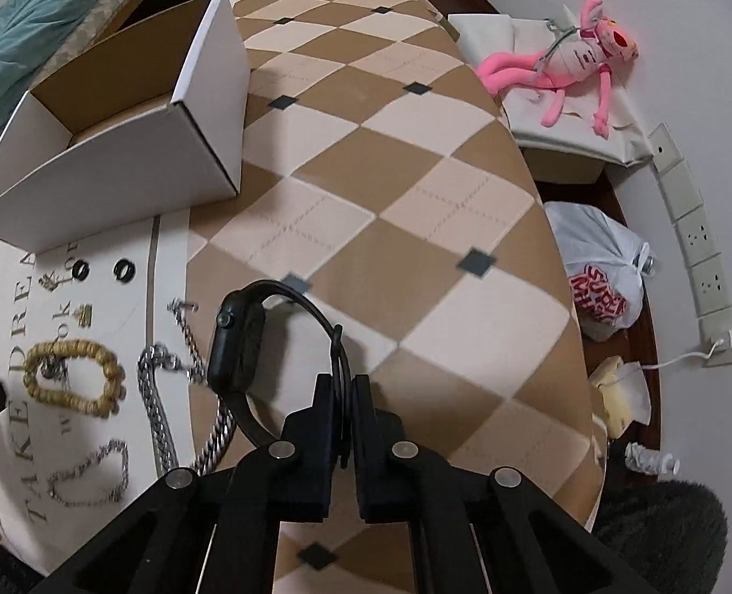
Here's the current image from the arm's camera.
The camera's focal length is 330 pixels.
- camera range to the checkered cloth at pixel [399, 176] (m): 0.16
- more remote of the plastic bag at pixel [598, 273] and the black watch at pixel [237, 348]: plastic bag
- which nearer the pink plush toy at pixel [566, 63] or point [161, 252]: point [161, 252]
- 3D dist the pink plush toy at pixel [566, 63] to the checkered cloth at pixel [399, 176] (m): 0.63
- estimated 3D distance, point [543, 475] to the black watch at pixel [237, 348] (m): 0.13
